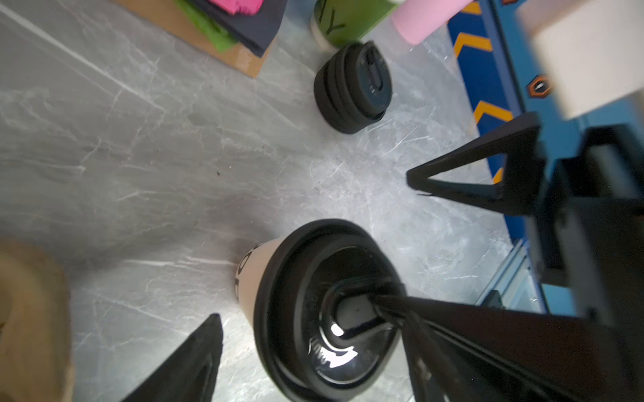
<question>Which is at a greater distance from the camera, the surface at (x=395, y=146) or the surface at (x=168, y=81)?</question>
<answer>the surface at (x=395, y=146)</answer>
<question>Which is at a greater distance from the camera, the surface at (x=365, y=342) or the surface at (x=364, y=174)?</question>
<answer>the surface at (x=364, y=174)</answer>
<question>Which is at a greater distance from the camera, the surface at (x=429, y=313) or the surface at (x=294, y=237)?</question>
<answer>the surface at (x=294, y=237)</answer>
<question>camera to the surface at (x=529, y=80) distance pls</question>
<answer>roughly 19.2 inches</answer>
